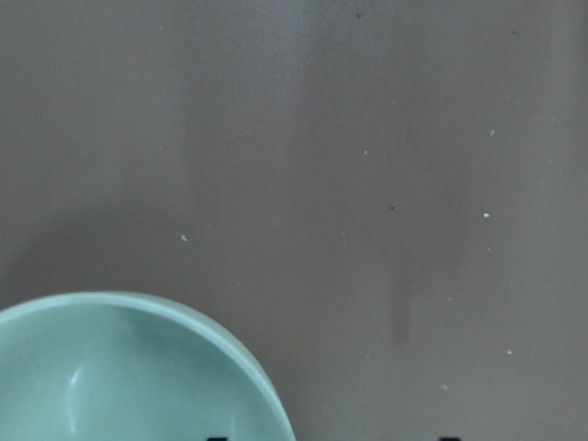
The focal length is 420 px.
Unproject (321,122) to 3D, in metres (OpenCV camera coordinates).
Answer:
(0.011, -0.042, 0.186)

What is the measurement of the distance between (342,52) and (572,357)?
17.4cm

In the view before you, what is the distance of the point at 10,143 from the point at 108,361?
104mm

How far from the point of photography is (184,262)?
0.19 meters

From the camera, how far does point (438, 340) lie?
0.633ft

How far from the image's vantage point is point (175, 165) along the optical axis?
0.611ft

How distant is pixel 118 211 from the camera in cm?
18.7

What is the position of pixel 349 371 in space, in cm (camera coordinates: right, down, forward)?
(2.5, 6.9, 19.3)

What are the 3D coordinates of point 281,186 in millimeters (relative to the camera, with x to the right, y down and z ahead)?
(-6, -15, 188)

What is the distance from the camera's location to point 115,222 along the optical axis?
0.613 ft

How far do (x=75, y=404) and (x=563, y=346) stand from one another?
0.718ft

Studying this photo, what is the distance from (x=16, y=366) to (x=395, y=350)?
15.3 centimetres

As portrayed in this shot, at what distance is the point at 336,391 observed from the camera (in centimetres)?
19.3

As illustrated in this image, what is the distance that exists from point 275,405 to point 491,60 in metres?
0.17

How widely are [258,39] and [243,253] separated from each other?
0.09m

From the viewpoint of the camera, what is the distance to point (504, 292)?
0.632 feet

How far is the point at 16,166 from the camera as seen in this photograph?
184 mm

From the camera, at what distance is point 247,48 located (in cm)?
18.4
